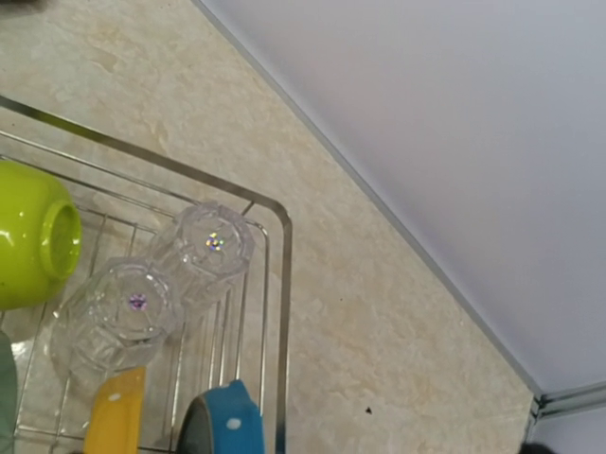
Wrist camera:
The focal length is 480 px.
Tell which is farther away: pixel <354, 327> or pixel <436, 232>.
pixel <436, 232>

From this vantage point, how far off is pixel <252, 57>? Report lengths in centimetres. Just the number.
67.0

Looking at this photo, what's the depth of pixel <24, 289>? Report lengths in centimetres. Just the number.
29.7

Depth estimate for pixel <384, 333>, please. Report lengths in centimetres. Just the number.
58.9

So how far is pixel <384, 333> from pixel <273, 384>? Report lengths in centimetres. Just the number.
18.0

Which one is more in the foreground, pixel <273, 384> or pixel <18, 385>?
pixel <18, 385>

